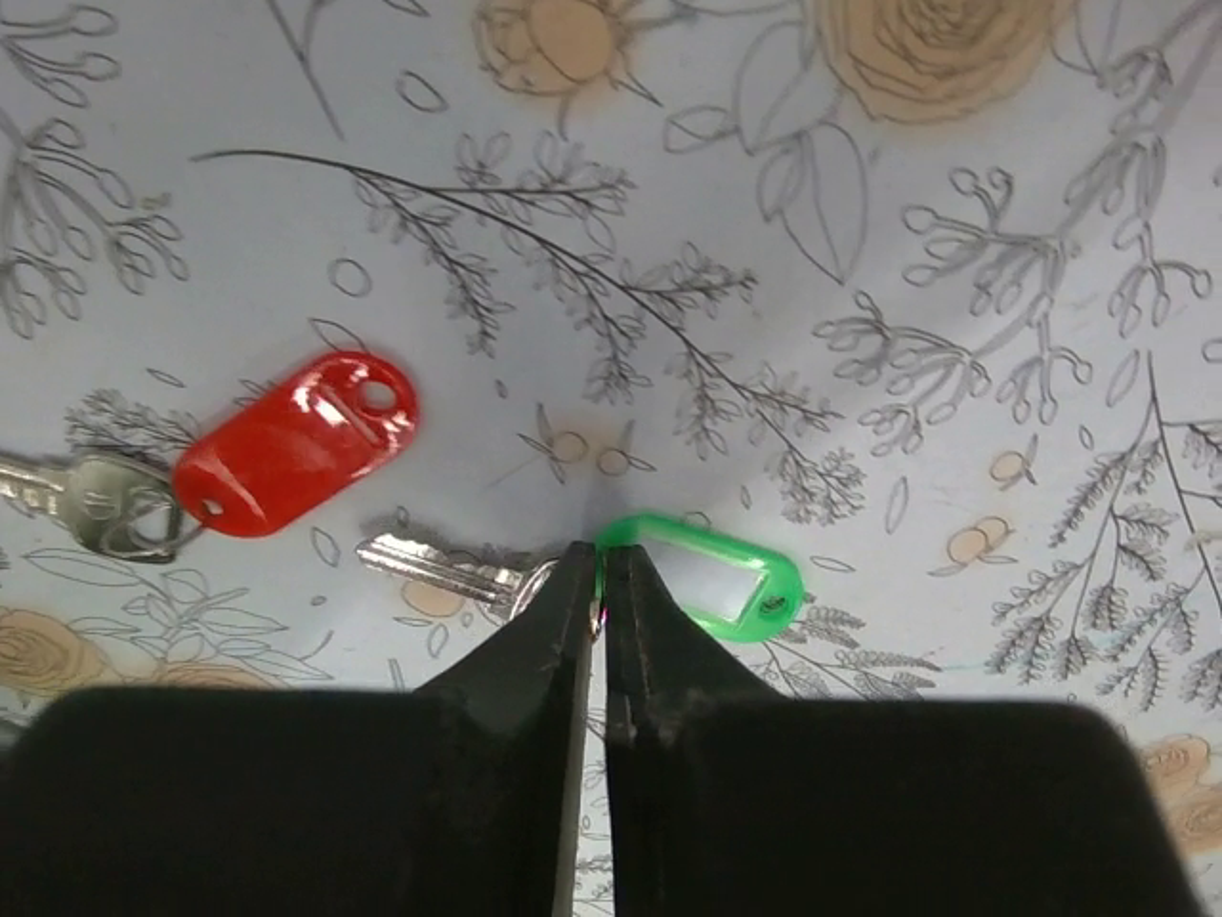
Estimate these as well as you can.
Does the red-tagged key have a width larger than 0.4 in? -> Yes.
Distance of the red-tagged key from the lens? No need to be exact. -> Approximately 5 in.
